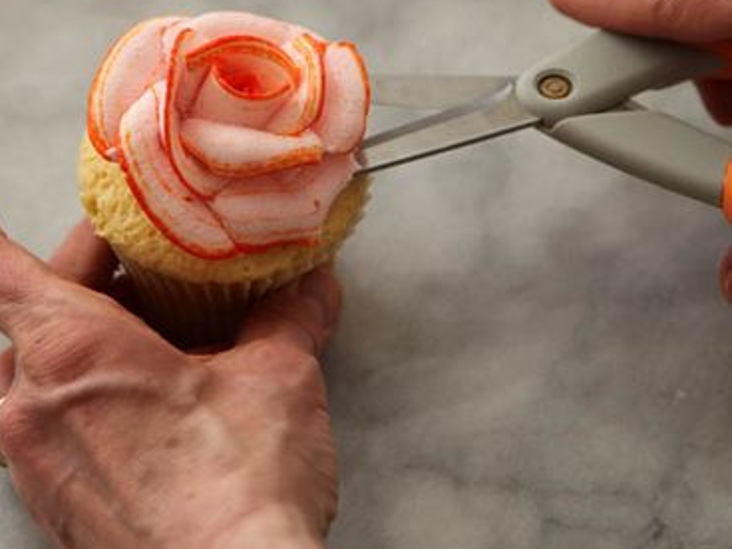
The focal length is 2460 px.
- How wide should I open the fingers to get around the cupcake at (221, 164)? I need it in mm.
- 65 mm
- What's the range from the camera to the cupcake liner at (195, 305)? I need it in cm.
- 59.1 cm
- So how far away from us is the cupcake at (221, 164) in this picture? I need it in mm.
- 556 mm
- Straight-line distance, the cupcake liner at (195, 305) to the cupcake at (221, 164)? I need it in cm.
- 5.0 cm
